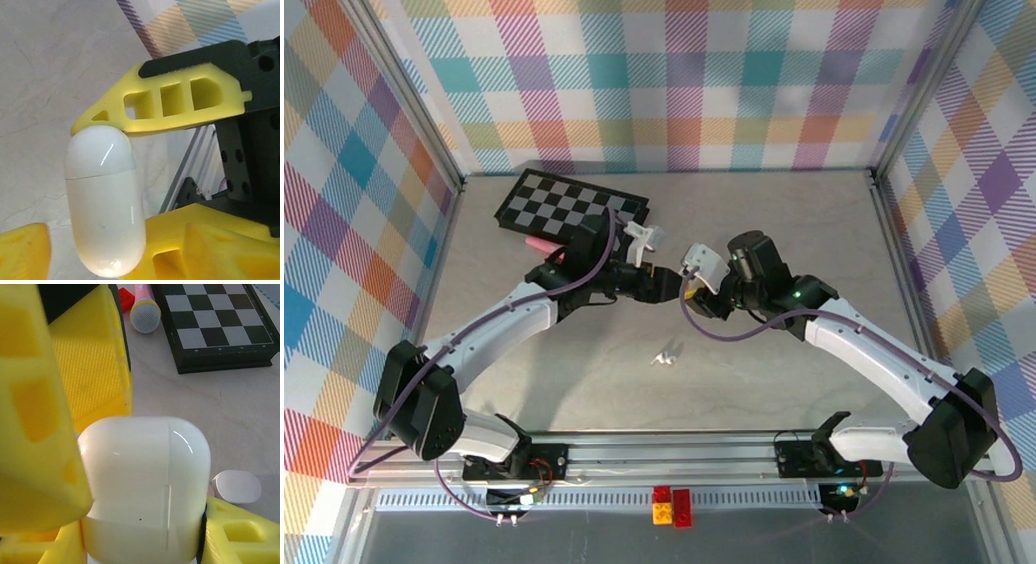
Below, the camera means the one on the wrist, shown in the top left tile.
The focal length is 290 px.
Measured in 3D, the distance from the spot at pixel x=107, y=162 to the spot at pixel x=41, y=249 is 3.4 centimeters.
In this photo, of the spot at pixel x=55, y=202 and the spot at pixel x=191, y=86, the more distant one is the spot at pixel x=55, y=202.
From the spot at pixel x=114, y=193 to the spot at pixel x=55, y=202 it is 27.9 centimeters.
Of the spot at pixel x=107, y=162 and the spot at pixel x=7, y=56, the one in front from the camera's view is the spot at pixel x=107, y=162.
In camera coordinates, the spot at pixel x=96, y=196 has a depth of 7.6 centimeters.
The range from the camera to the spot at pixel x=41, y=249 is 8.5 centimeters.
